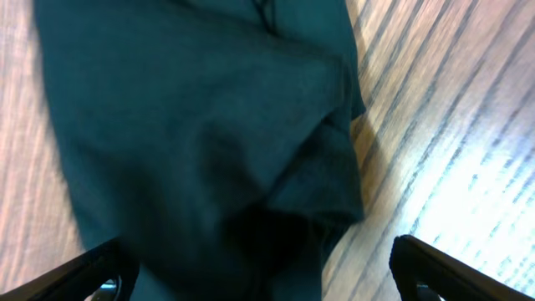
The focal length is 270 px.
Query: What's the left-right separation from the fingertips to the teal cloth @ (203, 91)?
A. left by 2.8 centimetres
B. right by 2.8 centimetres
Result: A
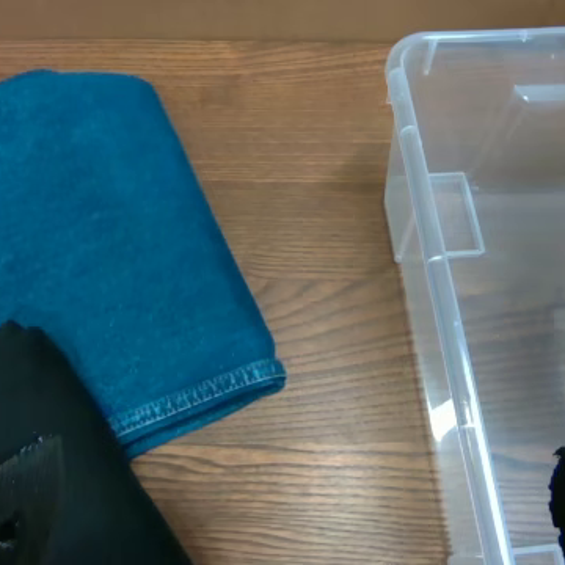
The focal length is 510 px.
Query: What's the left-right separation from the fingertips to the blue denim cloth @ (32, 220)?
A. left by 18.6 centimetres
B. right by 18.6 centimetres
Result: A
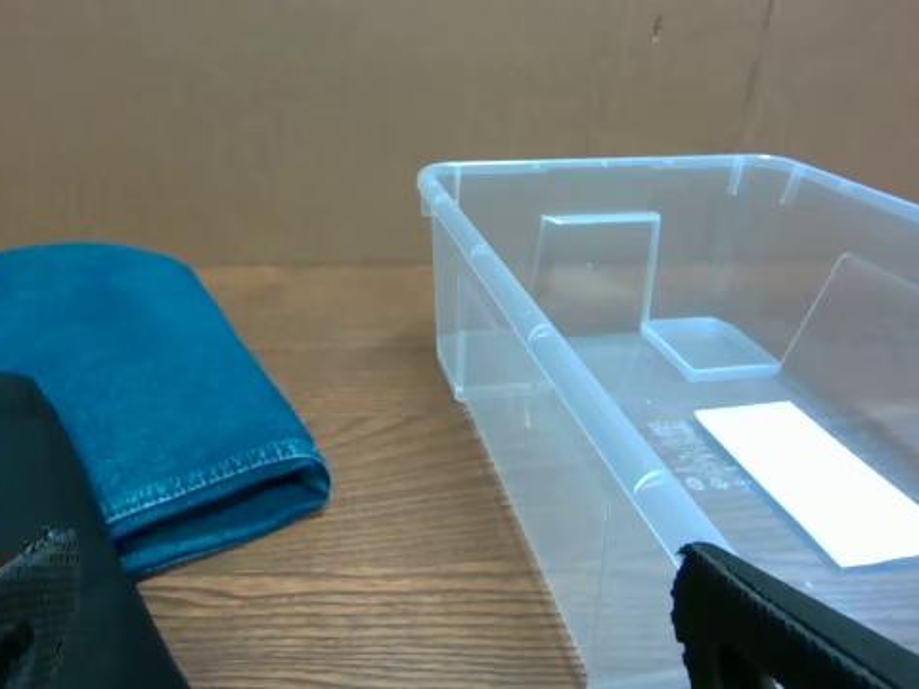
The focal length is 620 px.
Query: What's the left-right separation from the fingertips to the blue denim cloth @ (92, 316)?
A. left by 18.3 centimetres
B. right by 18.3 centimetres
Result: A
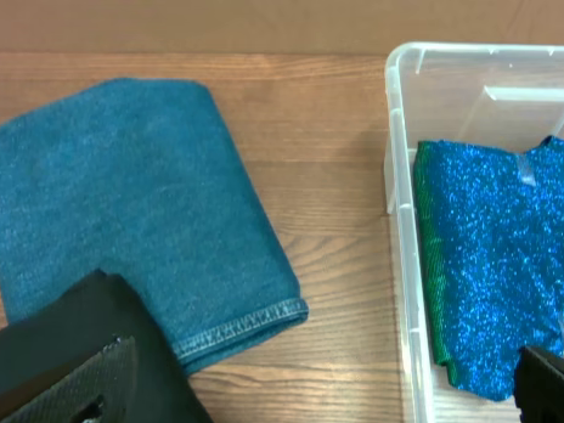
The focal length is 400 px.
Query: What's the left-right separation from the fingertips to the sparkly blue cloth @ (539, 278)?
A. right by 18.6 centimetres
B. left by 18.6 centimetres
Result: A
